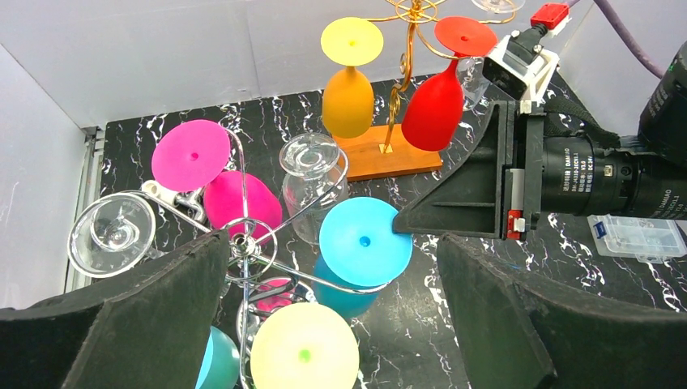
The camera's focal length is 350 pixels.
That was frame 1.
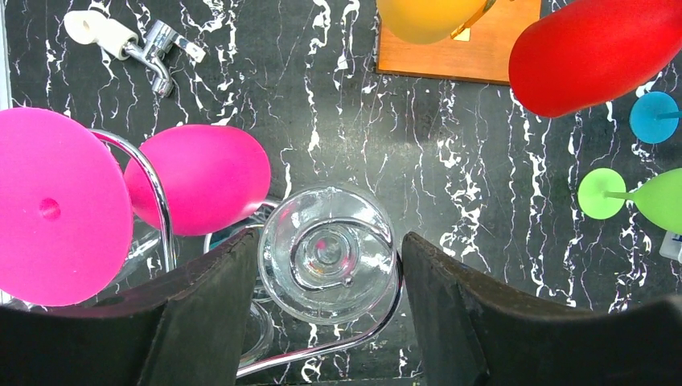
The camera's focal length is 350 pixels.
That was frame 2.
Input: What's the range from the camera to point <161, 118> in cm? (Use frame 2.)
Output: Roughly 45.2 cm.
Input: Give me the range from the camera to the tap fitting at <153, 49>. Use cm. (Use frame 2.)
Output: That's 42.3 cm.
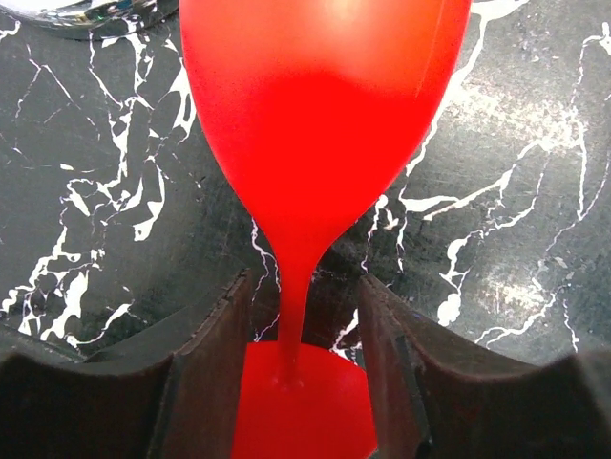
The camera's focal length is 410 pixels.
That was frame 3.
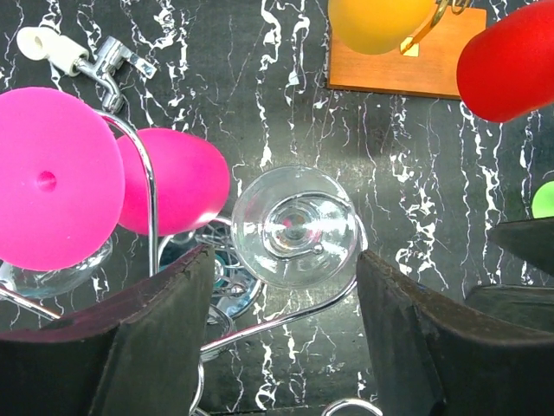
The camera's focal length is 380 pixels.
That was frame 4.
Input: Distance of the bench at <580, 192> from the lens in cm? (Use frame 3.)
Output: That's 15.5 cm.
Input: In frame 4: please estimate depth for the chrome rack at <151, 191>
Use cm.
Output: 16.2 cm.
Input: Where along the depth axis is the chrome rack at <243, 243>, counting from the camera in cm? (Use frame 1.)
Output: 28.5 cm, roughly.
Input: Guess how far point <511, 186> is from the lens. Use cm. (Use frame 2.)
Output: Somewhere near 49.5 cm.
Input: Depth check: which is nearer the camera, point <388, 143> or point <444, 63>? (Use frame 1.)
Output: Should be point <388, 143>.
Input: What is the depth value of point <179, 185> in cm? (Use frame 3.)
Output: Point <179, 185> sits about 18.0 cm away.
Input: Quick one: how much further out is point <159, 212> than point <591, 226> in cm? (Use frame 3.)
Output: About 2.7 cm further away.
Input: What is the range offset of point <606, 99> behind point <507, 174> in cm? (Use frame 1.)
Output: Point <606, 99> sits 58.5 cm further back.
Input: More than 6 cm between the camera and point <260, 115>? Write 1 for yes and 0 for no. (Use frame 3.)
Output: 1
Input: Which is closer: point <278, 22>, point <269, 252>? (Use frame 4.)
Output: It's point <269, 252>.
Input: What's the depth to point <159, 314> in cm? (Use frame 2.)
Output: About 6.6 cm from the camera.
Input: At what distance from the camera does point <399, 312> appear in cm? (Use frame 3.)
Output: Close to 10.4 cm.
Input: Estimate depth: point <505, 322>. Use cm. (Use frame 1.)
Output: That's 9.1 cm.
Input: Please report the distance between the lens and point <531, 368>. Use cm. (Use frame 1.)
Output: Point <531, 368> sits about 7.9 cm away.
